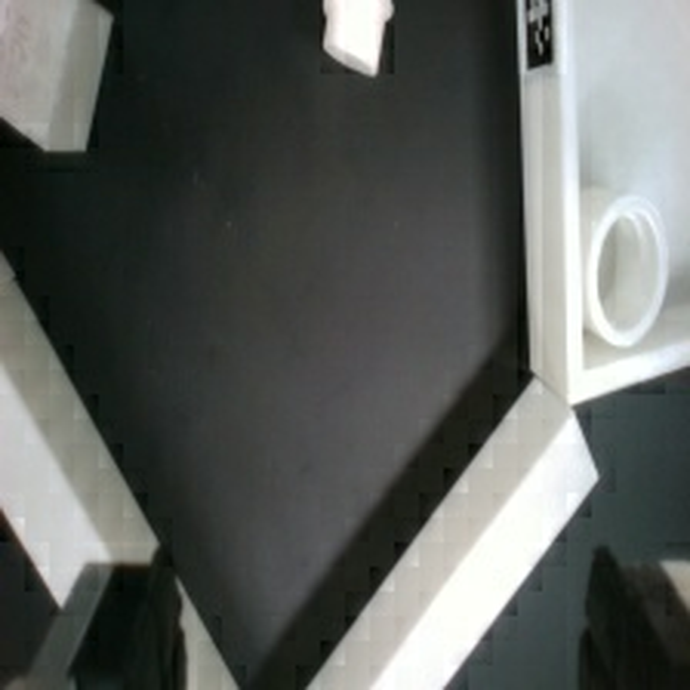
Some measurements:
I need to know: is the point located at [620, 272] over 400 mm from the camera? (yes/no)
no
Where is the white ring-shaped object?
In the white tray on the right
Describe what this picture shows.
A wrist or gripper camera looks over a dark surface bordered by white walls, with a white open tray holding a ring-shaped piece on the right, other white pieces near the top, and dark gripper fingers at the bottom corners.
